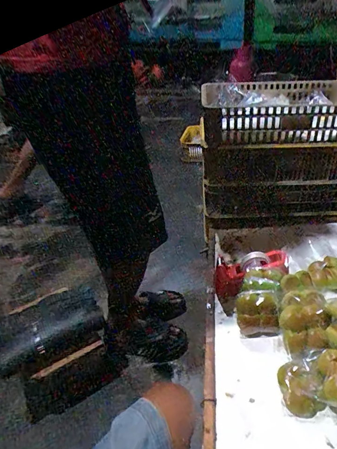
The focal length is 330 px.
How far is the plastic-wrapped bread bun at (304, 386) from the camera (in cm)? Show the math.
Endpoints: (301, 364), (301, 418)
Physical size ~ 10.7 cm
Size in pixels = 418 - 364 = 54 px
Distance = focal length * physical size / size in pixels = 330 * 10.7 / 54 = 65.4 cm
